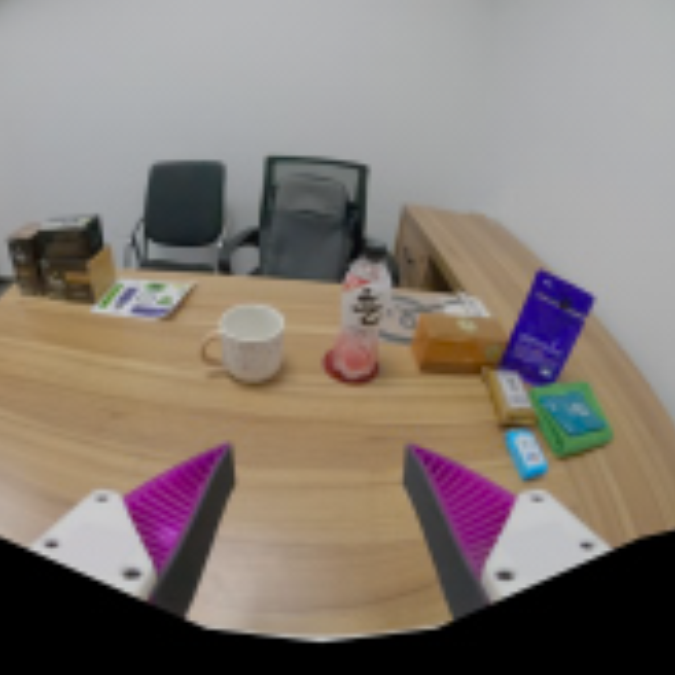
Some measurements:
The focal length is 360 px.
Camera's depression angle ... 37°
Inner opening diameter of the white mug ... 0.09 m
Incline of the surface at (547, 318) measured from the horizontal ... 81°
